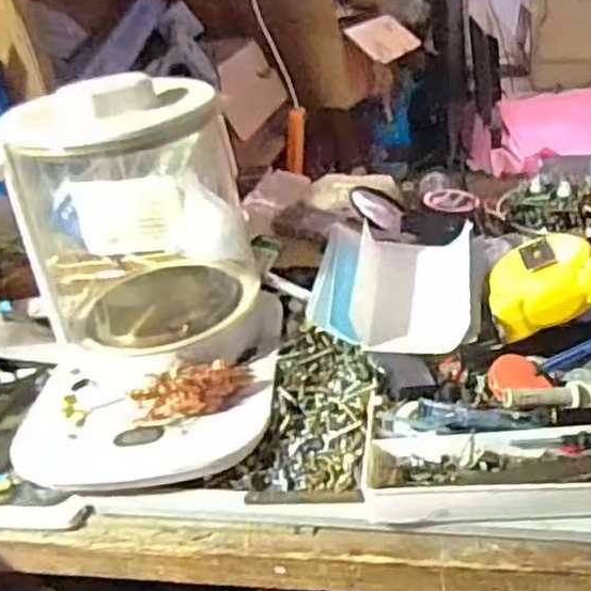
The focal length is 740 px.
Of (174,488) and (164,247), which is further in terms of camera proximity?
(164,247)

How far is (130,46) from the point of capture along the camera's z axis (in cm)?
152.7

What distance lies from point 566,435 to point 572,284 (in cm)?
9.9

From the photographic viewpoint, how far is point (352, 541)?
43.8cm

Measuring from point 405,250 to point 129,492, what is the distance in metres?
0.265

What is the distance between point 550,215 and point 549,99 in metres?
1.870

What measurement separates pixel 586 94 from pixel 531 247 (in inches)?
81.19

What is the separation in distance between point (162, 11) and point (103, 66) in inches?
11.65

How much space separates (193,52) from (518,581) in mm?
1217

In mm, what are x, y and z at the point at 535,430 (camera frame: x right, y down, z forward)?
(147, 82, 439)

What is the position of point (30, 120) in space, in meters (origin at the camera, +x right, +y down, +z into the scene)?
(-0.164, -0.111, 0.494)

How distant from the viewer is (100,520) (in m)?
0.500

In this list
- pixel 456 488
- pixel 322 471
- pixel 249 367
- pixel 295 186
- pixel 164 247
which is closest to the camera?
pixel 456 488

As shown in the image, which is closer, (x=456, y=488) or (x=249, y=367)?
(x=456, y=488)

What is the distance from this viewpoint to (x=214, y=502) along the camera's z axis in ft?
1.576

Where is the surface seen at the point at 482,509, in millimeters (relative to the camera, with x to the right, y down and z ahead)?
(108, 123, 418)

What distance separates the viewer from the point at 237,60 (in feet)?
5.226

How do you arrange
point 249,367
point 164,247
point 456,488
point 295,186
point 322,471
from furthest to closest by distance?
1. point 295,186
2. point 164,247
3. point 249,367
4. point 322,471
5. point 456,488

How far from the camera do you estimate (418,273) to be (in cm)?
56.4

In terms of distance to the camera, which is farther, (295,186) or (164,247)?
(295,186)

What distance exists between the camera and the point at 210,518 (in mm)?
479

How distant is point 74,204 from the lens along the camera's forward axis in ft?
2.193

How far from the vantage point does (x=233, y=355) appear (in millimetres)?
548
